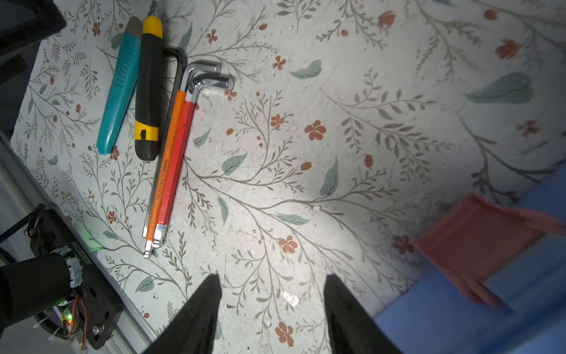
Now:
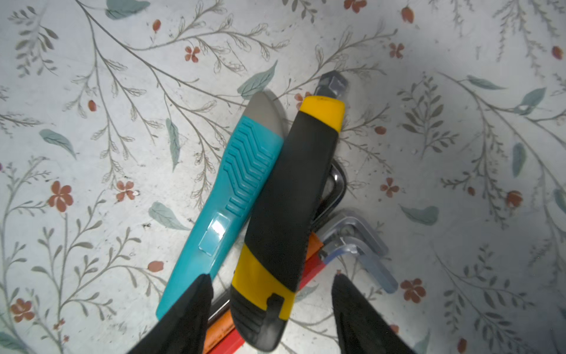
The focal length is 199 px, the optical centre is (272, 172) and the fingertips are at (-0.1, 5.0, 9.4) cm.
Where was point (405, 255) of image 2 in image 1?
[302, 107]
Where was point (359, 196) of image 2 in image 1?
[259, 79]
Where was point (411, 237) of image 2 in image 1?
[304, 92]
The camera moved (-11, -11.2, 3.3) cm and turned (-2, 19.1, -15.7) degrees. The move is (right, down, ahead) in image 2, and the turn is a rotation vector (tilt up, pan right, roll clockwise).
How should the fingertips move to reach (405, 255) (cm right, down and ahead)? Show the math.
In image 1: (302, 107)
Lens distortion: small
Without the rotation = (302, 107) rotated by (2, -19.1, 15.7) degrees = (253, 101)
Parallax in y = 101 − 255 = -154 px
Pixels from centre = 101 − 172 = -71 px
Depth = (focal length × move down − pixels from centre × move ahead) / parallax = (199 × (-11.2) − (-71) × 3.3) / (-154) = (-2228.8 − (-234.3)) / (-154) = -1994.5 / (-154) = 13.0 cm
Right of the camera ≈ 8.7 cm
Down from the camera ≈ 5.1 cm
Offset = (right, down, depth) − fingertips = (8.7, 5.1, 13.0) − (-0.1, 5.0, 9.4) = (8.8, 0.1, 3.6) cm
Would closing now pinch that exact spot? no
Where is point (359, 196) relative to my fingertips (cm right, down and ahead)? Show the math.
In image 1: (259, 79)
Lens distortion: small
Without the rotation = (259, 79) rotated by (2, -19.1, 15.7) degrees = (218, 55)
Parallax in x = 218 − 359 = -141 px
Pixels from centre = 218 − 272 = -54 px
Depth = (focal length × move right − pixels from centre × move ahead) / parallax = (199 × (-11) − (-54) × 3.3) / (-141) = (-2189 − (-178.2)) / (-141) = -2010.8 / (-141) = 14.3 cm
Right of the camera = (x − centre x) × depth / focal length = (359 − 272) × 14.3 / 199 = 6.3 cm
Down from the camera = (y − centre y) × depth / focal length = (196 − 172) × 14.3 / 199 = 1.7 cm
Offset = (right, down, depth) − fingertips = (6.3, 1.7, 14.3) − (-0.1, 5.0, 9.4) = (6.4, -3.3, 4.9) cm
Would closing now pinch that exact spot? no
